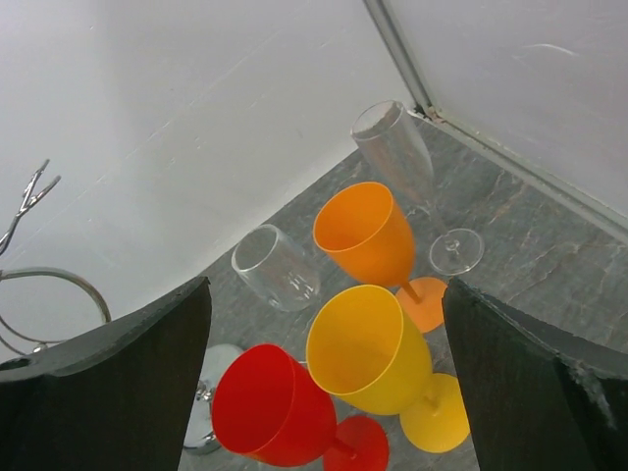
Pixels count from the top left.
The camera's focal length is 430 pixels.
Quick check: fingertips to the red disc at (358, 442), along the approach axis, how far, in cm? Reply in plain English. The red disc at (358, 442) lies ahead of the gripper tips, along the gripper axis, by 2.7 cm.
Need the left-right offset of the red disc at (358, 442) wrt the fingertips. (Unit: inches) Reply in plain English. Centering the tool tip on the red disc at (358, 442) calls for a sideways translation of 1.1 in to the right.
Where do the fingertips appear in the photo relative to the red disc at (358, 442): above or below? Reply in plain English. The fingertips appear above the red disc at (358, 442) in the photo.
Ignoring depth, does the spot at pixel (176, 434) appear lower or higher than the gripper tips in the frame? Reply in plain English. In the frame, the spot at pixel (176, 434) appears lower than the gripper tips.
